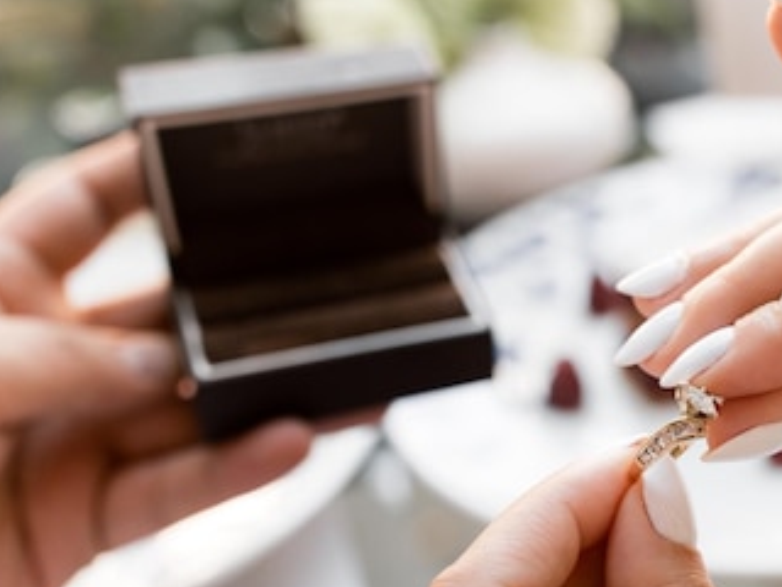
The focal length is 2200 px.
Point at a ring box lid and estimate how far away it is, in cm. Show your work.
Location: (289, 157)
Endpoints: (150, 165), (438, 157)
Span in pixels = sqrt((438 - 150)^2 + (165 - 157)^2) = 288 px
Actual span: about 6.0 cm
Distance from the camera = focal length * actual span / span in pixels = 2200 * 6.0 / 288 = 45.8 cm
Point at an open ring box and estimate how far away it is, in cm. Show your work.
Location: (306, 231)
Endpoints: (238, 55), (375, 402)
Span in pixels = sqrt((375 - 238)^2 + (402 - 55)^2) = 373 px
Actual span: about 7.6 cm
Distance from the camera = focal length * actual span / span in pixels = 2200 * 7.6 / 373 = 44.8 cm
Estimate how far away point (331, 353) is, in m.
0.423
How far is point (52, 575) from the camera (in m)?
0.438
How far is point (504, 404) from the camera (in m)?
0.476
